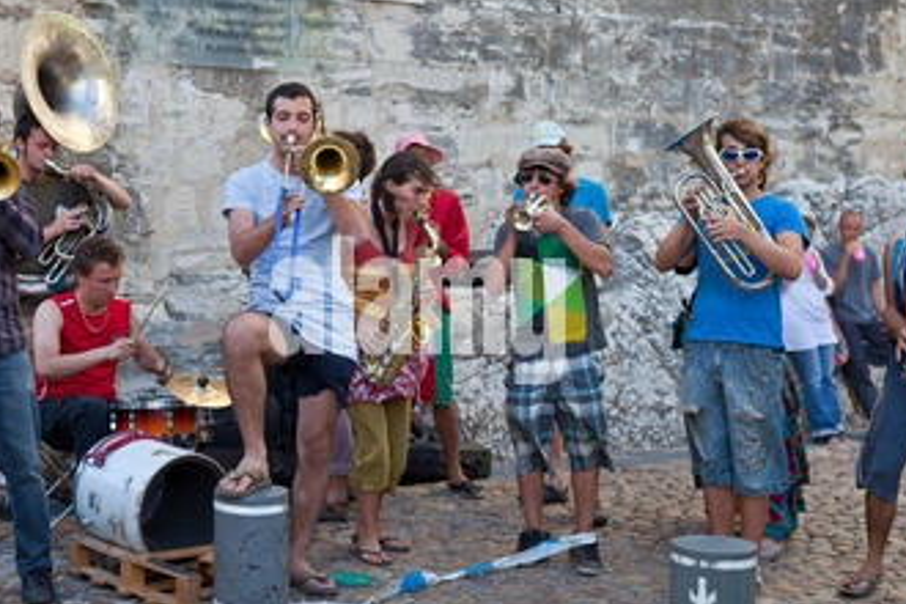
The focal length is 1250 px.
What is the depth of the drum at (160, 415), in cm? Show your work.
Edge pixels: (110, 406), (201, 425)
Physical size: about 40.2 cm
Size in pixels = sqrt((201 - 110)^2 + (425 - 406)^2) = 93 px
Distance = focal length * physical size / size in pixels = 1250 * 40.2 / 93 = 540.3 cm
